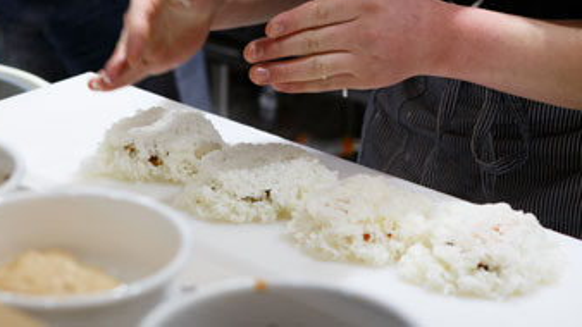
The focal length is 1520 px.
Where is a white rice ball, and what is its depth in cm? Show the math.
Position in the image: (482, 252)
Edge pixels: (400, 260), (560, 252)
Span in pixels = sqrt((560 - 400)**2 + (260 - 252)**2) = 160 px
True span ~ 11.6 cm
Distance from the camera = focal length * true span / span in pixels = 1520 * 11.6 / 160 = 110.2 cm
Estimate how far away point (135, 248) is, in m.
0.968
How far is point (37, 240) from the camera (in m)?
0.970
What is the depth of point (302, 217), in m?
1.145
